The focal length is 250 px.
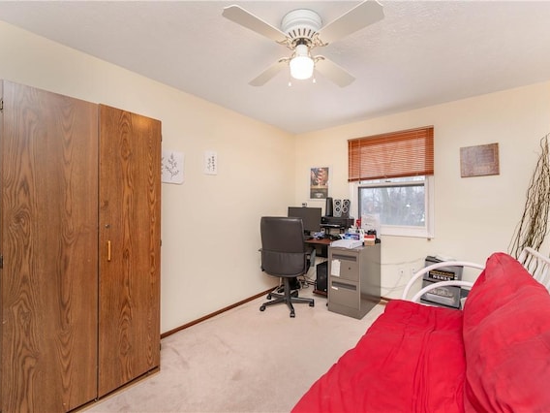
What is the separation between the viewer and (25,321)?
1.48 meters

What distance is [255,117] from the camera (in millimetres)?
3399

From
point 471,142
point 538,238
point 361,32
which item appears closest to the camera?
point 361,32

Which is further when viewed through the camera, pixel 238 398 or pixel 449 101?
pixel 449 101

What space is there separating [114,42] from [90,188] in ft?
3.56

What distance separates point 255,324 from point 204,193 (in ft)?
4.94

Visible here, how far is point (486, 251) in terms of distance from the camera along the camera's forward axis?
256 cm

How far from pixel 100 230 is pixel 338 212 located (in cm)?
278

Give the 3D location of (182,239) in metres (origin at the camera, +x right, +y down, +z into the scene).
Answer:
(-0.94, 0.34, 2.67)

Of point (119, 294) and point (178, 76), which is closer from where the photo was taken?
point (119, 294)

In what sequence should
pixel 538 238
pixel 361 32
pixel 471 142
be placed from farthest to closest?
pixel 471 142 > pixel 538 238 > pixel 361 32

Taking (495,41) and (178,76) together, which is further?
(178,76)

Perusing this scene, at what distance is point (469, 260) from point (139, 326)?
3.18 meters

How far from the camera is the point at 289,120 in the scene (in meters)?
3.50

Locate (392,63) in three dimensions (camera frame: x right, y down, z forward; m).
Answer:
(0.96, -1.16, 2.03)

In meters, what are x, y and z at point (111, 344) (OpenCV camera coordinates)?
(-1.09, 0.93, 1.77)

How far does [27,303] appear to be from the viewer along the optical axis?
1.48 m

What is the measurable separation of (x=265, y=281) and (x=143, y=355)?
1.91 m

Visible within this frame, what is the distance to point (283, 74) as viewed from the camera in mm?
2280

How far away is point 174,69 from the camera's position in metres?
2.23

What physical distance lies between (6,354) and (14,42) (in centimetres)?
193

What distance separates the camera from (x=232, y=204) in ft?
10.4

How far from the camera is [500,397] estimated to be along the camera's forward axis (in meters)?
0.66
